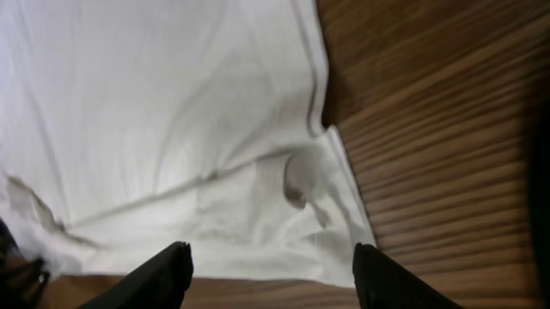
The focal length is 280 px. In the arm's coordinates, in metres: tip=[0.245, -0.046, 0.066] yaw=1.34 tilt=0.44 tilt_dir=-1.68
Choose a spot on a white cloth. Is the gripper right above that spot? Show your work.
White cloth: at (167, 146)
Going straight down, the gripper lands at: (332, 157)
Error right in the picture ≈ -0.131 m
Error up in the picture ≈ -0.024 m, ignoring height (the point only appears above the landing spot because of the viewpoint)
Picture right, in the arm's axes = (cos(yaw), sin(yaw)) = (cos(1.34), sin(1.34)) = (0.229, 0.973)
Picture up, in the arm's axes = (-sin(yaw), cos(yaw)) = (-0.973, 0.229)
Move = error right · picture right + error up · picture up = -0.131 · (0.229, 0.973) + (-0.024) · (-0.973, 0.229) = (-0.007, -0.133) m
Target = tip + move = (0.245, -0.046) + (-0.007, -0.133) = (0.238, -0.179) m
Distance to move = √((-0.007)² + (-0.133)²) = 0.133 m
Lined up (within 0.02 m)? 0.133 ≥ 0.02, so no
